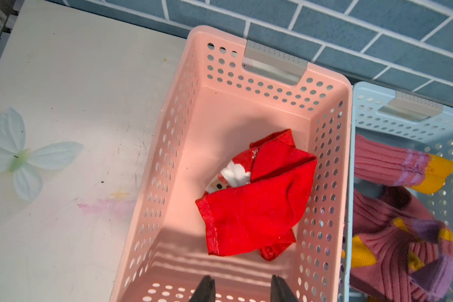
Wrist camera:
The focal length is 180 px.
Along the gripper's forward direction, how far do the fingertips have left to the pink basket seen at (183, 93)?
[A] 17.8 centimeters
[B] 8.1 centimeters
A
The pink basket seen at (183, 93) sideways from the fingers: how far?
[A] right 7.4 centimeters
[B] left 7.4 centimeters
B
